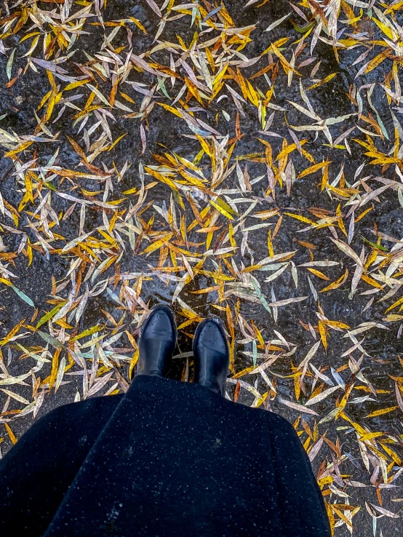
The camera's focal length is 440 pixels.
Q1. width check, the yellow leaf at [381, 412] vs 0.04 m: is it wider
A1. no

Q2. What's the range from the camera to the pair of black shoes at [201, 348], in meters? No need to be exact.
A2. 1.15 m

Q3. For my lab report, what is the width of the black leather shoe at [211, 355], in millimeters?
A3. 92 mm

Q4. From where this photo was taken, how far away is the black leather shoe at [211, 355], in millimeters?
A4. 1141 mm

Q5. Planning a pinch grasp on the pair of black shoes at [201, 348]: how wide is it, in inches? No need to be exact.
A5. 10 in

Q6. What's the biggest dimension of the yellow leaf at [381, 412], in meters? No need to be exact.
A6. 0.09 m

